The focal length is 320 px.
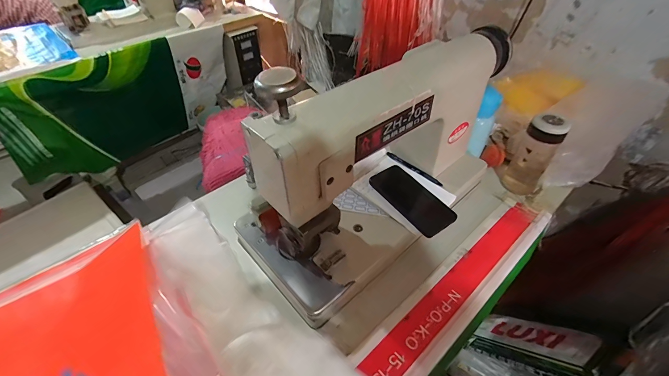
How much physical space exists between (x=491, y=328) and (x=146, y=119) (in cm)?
169.0

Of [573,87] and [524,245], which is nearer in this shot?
[524,245]

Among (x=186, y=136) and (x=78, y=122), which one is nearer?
(x=78, y=122)

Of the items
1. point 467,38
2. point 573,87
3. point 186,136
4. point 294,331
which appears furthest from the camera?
point 186,136

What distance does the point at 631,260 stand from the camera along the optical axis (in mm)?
761

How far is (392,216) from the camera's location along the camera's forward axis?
1.876 feet

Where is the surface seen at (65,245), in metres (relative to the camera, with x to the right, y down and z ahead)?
(-1.036, 0.221, 1.217)

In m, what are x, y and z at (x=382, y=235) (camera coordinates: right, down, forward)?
(0.084, 0.083, 0.550)

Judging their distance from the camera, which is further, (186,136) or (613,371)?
(186,136)

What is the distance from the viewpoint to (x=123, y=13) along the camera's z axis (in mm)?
1395

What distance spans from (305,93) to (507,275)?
121.9cm

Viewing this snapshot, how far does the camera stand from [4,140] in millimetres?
1186

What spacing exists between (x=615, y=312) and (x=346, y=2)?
1348 mm

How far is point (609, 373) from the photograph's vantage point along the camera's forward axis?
717 millimetres

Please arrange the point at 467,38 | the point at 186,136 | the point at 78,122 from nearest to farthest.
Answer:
the point at 467,38 < the point at 78,122 < the point at 186,136

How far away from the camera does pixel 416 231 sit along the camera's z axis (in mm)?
548

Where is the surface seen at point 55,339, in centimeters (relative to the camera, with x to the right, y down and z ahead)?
(-37.8, 20.5, 42.8)

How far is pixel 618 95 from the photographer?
72.2 cm

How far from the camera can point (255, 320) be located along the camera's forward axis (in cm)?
48.2

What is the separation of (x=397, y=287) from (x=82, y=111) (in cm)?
146.5

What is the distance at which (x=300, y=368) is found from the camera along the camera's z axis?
285 millimetres

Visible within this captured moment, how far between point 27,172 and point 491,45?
5.666 ft

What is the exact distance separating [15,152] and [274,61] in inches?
51.58
